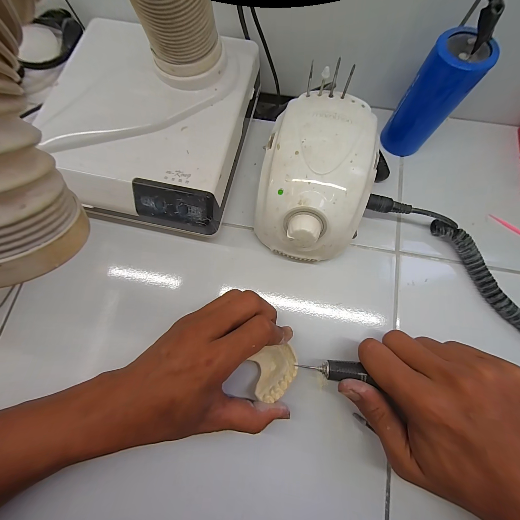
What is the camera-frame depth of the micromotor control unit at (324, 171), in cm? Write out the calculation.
Edge pixels: (353, 65), (289, 257)
Real span parallel to the image plane ~ 20.3 cm
Span in pixels = sqrt((353 - 289)**2 + (257 - 65)**2) = 202 px
Focal length ~ 230 px
Distance from the camera = focal length * real span / span in pixels = 230 * 20.3 / 202 = 23.1 cm
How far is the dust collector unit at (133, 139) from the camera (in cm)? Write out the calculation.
Edge pixels: (44, 101), (242, 147)
Real span parallel to the image plane ~ 20.7 cm
Span in pixels = sqrt((242 - 44)**2 + (147 - 101)**2) = 203 px
Distance from the camera = focal length * real span / span in pixels = 230 * 20.7 / 203 = 23.5 cm
